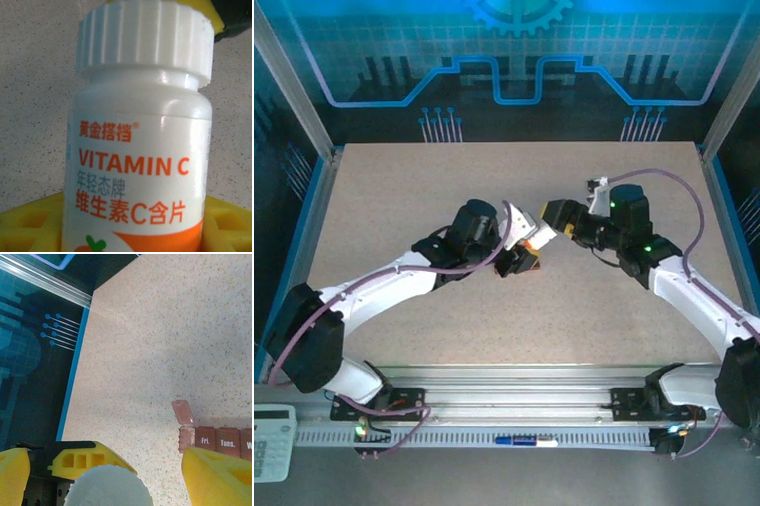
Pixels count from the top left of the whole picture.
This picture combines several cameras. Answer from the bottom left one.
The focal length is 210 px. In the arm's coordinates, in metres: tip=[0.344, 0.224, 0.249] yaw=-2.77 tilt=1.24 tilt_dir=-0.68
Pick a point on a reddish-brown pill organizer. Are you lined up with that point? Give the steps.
Reddish-brown pill organizer: pixel (227, 442)
Going straight down, the gripper lands at: (121, 460)
Gap right in the image ≈ -0.044 m, ignoring height (the point only appears right of the landing spot because of the viewpoint)
Gap up in the image ≈ 0.040 m
Image right, in the arm's axes = (cos(yaw), sin(yaw)) = (cos(-2.77), sin(-2.77)) = (-0.932, -0.363)
Image up, in the arm's axes = (-sin(yaw), cos(yaw)) = (0.363, -0.932)
Move = gap right · image right + gap up · image up = -0.044 · (-0.932, -0.363) + 0.040 · (0.363, -0.932) = (0.056, -0.021) m
New position = tip + move = (0.344, 0.224) + (0.056, -0.021) = (0.400, 0.203) m
Distance to move = √(0.056² + (-0.021)²) = 0.060 m
Lined up (within 0.02 m)? 0.060 ≥ 0.02, so no
